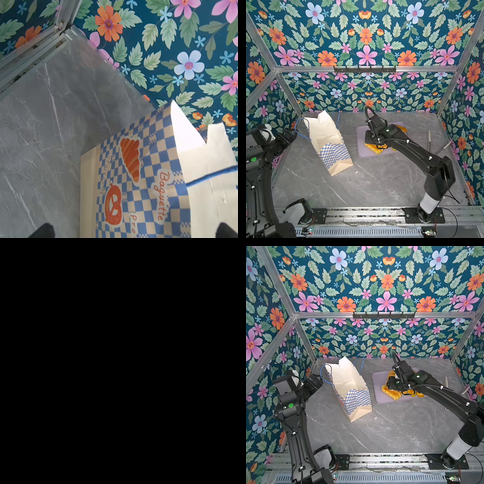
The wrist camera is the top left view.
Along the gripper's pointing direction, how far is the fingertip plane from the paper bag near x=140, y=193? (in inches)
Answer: 3.6 in
